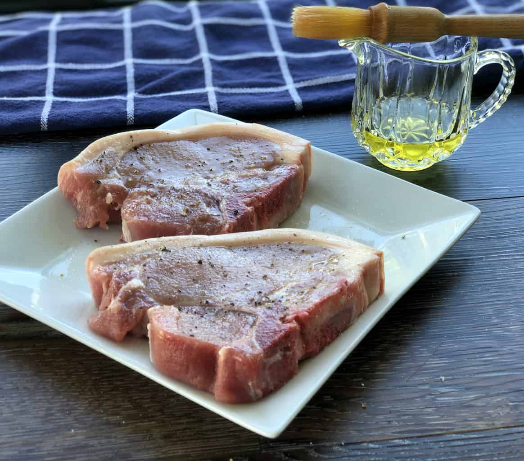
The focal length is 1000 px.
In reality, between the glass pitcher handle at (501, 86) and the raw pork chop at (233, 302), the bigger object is the raw pork chop.
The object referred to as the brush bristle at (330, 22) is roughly 4.6cm long.
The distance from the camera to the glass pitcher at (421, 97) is 64.1cm.
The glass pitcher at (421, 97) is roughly 11.0cm across.
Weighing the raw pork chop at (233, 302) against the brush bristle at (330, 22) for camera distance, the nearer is the raw pork chop.
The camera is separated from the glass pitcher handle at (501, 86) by 64.8cm.
